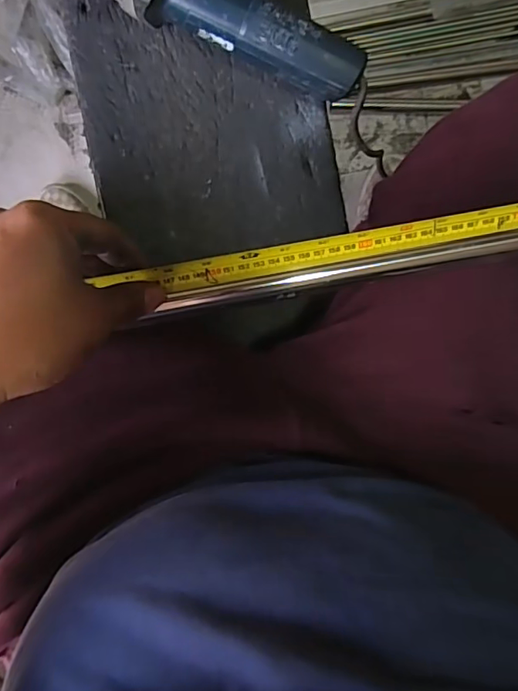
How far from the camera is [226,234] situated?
1.770 feet

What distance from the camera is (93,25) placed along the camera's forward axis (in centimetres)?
49.0

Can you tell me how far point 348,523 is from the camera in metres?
0.294

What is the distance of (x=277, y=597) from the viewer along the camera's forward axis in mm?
263

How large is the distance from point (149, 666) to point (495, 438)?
0.838ft

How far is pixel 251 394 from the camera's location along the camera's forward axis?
40.0 cm

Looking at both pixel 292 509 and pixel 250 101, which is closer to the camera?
pixel 292 509

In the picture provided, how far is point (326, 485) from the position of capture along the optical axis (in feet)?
1.053

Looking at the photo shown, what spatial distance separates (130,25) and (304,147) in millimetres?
215

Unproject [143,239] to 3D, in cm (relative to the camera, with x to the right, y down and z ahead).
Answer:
(-12.4, -11.3, 53.8)

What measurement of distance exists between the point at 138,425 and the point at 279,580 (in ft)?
0.532

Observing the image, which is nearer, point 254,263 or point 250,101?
point 254,263

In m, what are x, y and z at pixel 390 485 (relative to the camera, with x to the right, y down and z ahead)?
(0.078, 0.083, 0.325)

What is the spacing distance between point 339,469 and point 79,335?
0.607 ft

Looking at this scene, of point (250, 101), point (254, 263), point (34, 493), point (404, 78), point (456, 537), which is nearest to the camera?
point (456, 537)

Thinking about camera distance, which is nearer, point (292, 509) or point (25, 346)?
point (25, 346)

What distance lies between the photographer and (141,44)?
1.629 ft

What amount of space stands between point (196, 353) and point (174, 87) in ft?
0.936

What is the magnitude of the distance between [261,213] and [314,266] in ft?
0.713

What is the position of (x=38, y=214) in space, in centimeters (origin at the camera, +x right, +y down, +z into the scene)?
(-11.2, -6.7, 25.1)

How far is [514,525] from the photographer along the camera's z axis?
36.4 cm

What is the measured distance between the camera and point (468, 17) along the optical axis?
852mm

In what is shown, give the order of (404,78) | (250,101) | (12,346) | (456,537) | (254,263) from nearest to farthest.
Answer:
1. (12,346)
2. (456,537)
3. (254,263)
4. (250,101)
5. (404,78)
